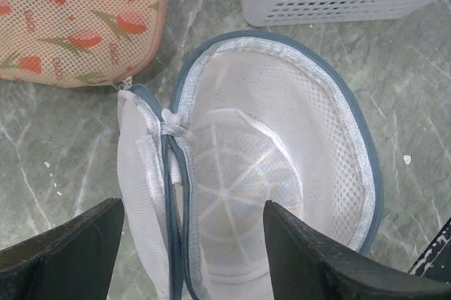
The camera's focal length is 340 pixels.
Question: Along the approach direction, how far must the gripper still advance to reach the basket at (291, 5), in centimetres? Digits only.
Answer: 23.9

Question: How far must you still advance to be level with the laundry bag at (257, 139), in centimetres? Digits only.
Answer: 14.9

Question: do i go right to grab the basket at (291, 5)? Yes or no?
Answer: Yes.

Question: How far does the laundry bag at (257, 139) sit to either side of the jaws, in centimetres? Digits only. Count right as positive.
Answer: 5.4

